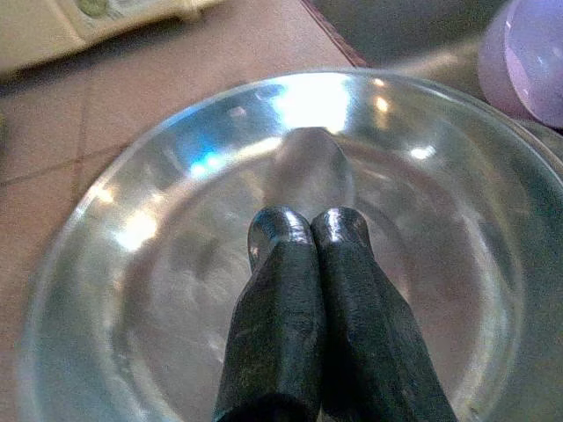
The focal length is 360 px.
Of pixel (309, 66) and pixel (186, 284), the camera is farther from pixel (309, 66).
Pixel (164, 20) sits 307 millimetres from the camera.
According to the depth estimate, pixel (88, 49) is 297 millimetres from the camera.
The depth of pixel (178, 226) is 167 millimetres.
